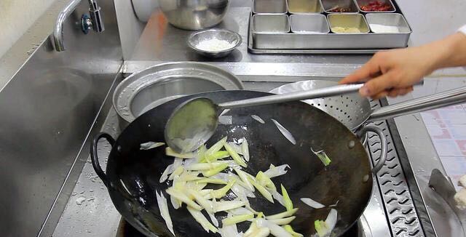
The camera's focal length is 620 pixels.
direct distance the white onion slice at (228, 205)–the sliced green onion at (203, 166) (cm): 8
range delta the stainless steel bowl at (168, 85) minus the metal ladle at (207, 114) (cm): 23
farther from camera (the sliced green onion at (203, 166) vs the metal colander at (334, 104)): metal colander
closer one (the seasoning container at (387, 23), the white onion slice at (228, 205)): white onion slice
farther of the spot at (420, 202) and the spot at (194, 6): spot at (194, 6)
the spot at (42, 26) camera distance (cm): 96
the spot at (87, 57) camera distance (cm): 108
